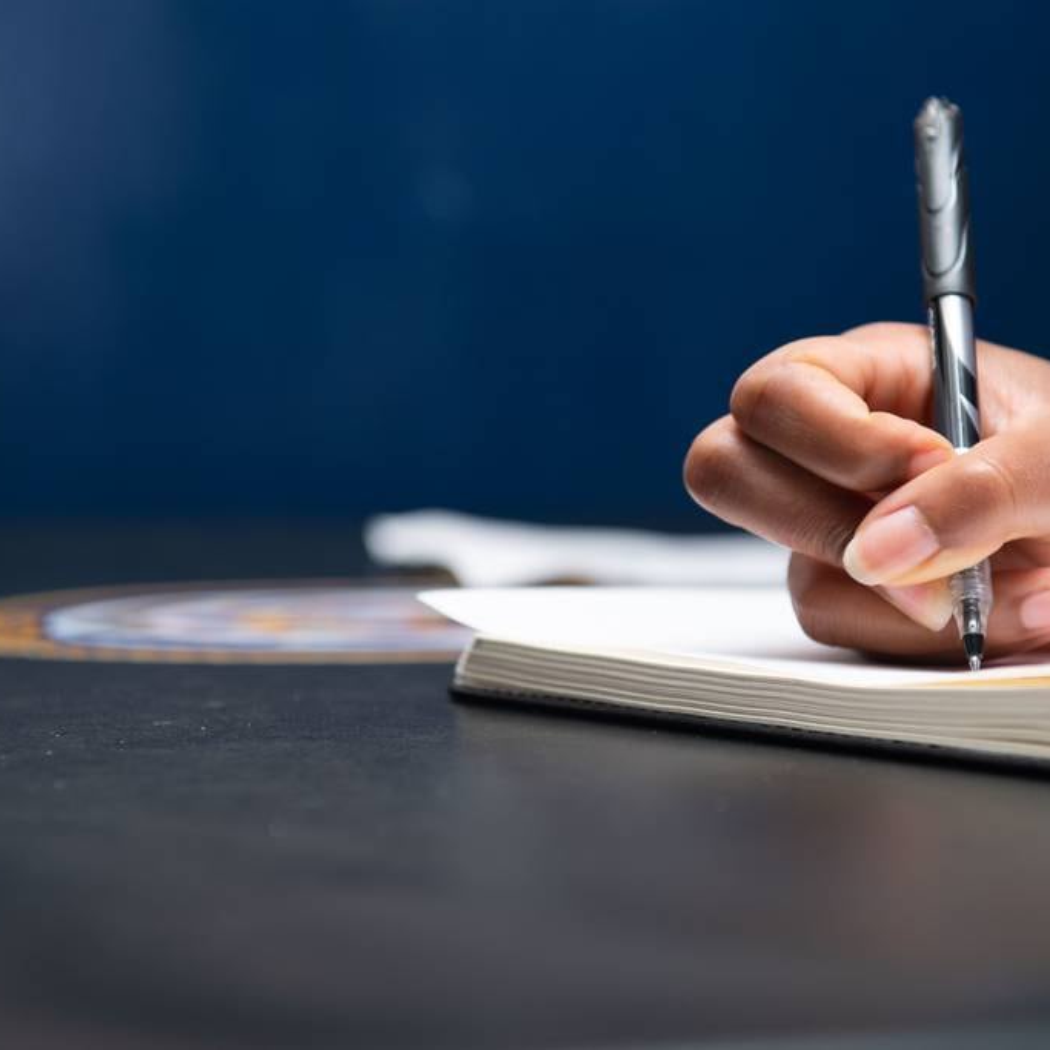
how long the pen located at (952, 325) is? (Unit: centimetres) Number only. 13.5
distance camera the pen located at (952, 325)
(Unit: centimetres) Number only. 59.8
